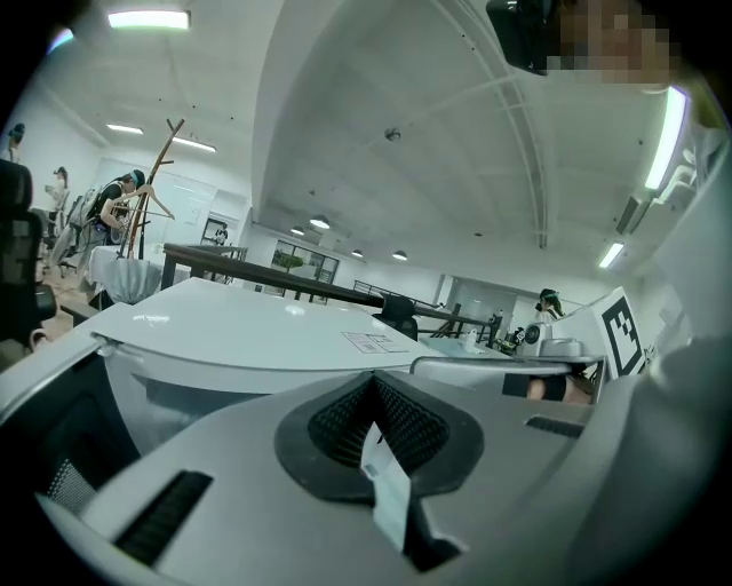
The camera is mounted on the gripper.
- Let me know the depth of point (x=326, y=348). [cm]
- 19.2 cm
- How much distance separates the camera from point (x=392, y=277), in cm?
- 554.2 cm
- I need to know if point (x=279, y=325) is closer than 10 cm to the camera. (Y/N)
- N
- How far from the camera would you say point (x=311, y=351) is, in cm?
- 17.3 cm
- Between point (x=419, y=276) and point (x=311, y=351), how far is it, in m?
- 5.345 m
